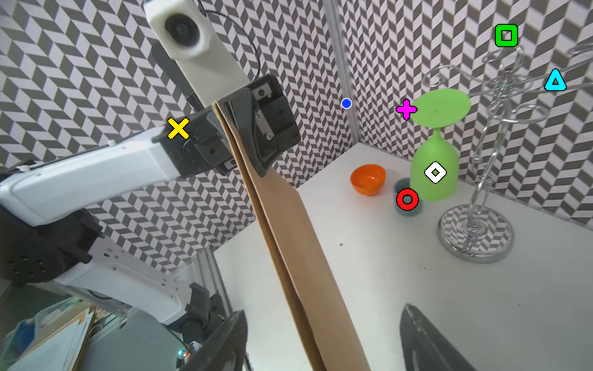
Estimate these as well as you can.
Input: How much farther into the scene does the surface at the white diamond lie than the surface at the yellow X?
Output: 10.5 cm
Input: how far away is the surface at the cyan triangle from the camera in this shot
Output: 36.8 cm
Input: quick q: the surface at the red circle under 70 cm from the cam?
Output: Yes
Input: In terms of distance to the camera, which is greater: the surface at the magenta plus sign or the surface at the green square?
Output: The surface at the magenta plus sign
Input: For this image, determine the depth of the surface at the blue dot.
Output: 85.9 cm
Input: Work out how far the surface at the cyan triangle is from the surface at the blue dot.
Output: 56.8 cm
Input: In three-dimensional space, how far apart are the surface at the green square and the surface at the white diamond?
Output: 28.8 cm
